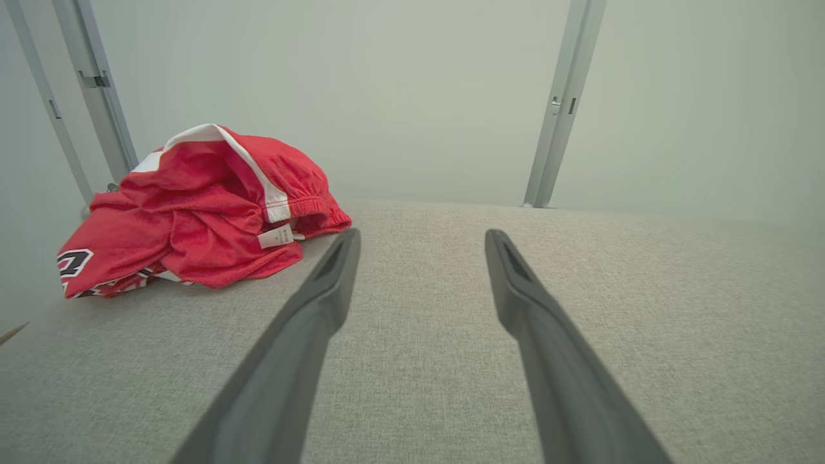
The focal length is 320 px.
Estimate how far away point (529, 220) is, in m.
0.442
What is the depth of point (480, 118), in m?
0.696
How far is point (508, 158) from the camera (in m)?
0.740
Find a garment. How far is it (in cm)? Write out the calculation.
Position in the image: (227, 185)
Endpoints: (179, 134), (214, 287)
Apparent size = sqrt((214 - 179)**2 + (287 - 134)**2) = 157 px
Actual size ~ 12.9 cm
Depth = focal length * actual size / apparent size = 320 * 12.9 / 157 = 26.3 cm
